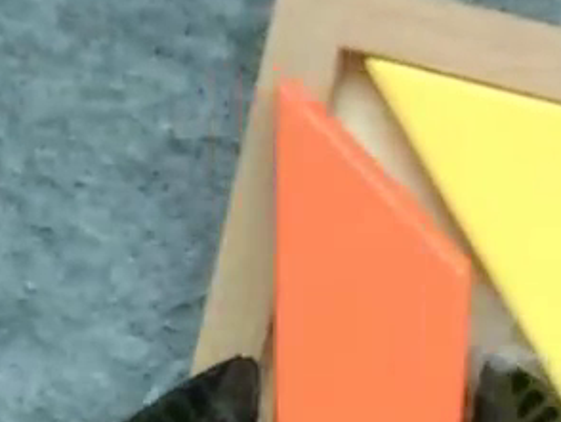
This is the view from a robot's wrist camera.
the depth at the point at (558,10)? Answer in a sentence.
The distance from the camera to the point at (558,10) comes out to 119 millimeters.
Where along the depth axis is the point at (113,264), counting from the camera? Answer in a sentence.
Along the camera's viewing axis, the point at (113,264) is 137 millimeters out.
More than 210 millimeters between the camera and the point at (384,84)?
no
Need depth of the point at (165,20) from the camera. Answer in a sentence.
In this image, the depth of the point at (165,20) is roughly 131 millimeters.
If you stretched a string from the point at (474,77) straight to the point at (165,20), how long would it be? Answer in a sentence.
The estimated distance from the point at (165,20) to the point at (474,77) is 48 millimeters.
depth from camera for the point at (220,167)
Answer in a sentence.
From the lens, the point at (220,167) is about 132 millimeters away.
What's the depth to the point at (174,115)? Answer in a sentence.
Measured from the camera, the point at (174,115) is 133 millimeters away.
Give an estimate of the distance between the point at (174,115) and the point at (220,167). Answer in a sentence.
The 3D distance between the point at (174,115) and the point at (220,167) comes to 11 millimeters.
